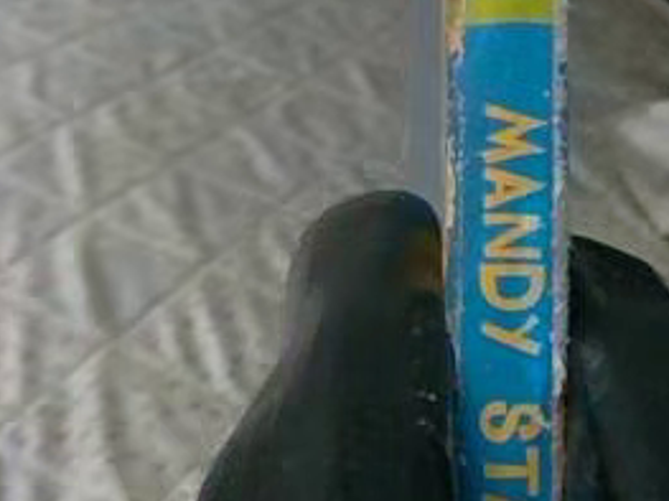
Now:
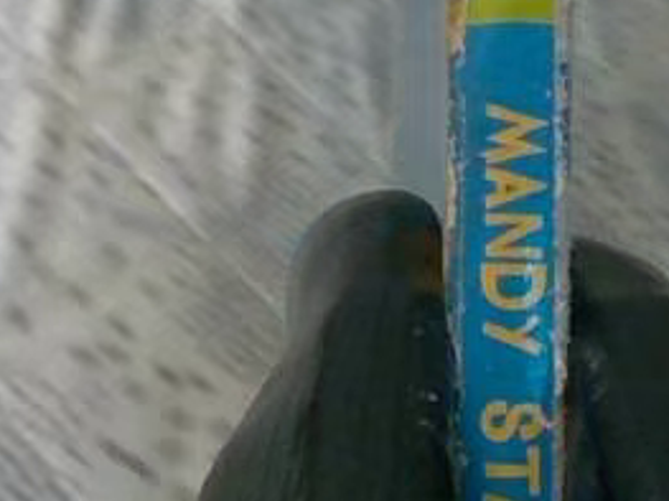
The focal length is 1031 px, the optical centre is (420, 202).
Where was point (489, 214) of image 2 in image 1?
moved
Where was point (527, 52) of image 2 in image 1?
moved
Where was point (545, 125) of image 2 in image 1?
moved
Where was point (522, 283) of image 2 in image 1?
moved
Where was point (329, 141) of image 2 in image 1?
out of view
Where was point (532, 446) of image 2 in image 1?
moved
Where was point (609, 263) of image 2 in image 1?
on the gripper
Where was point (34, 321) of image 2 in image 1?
out of view
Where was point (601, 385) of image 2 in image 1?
on the gripper
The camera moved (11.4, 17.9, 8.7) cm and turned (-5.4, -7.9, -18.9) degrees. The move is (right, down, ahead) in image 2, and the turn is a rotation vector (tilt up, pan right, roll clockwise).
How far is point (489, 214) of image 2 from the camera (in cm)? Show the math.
In image 1: it moved, so can't triangulate
Estimated depth: about 6.7 cm
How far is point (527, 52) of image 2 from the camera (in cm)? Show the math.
In image 1: it moved, so can't triangulate
Estimated depth: about 6.9 cm
